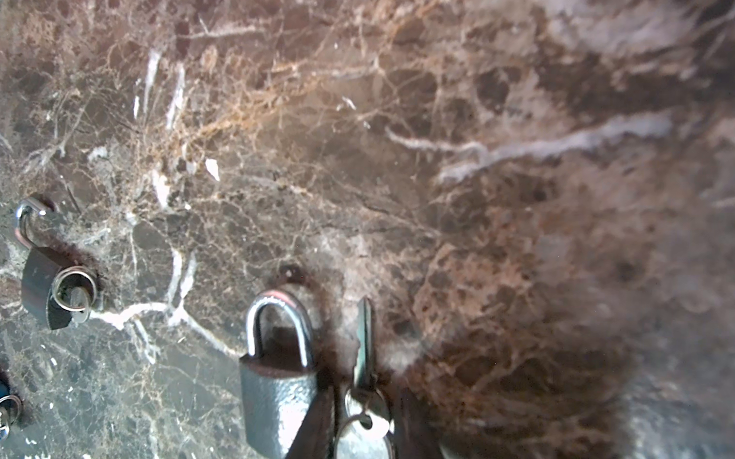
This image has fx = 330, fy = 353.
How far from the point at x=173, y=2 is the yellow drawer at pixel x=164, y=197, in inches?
not in the image

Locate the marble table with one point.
x=528, y=147

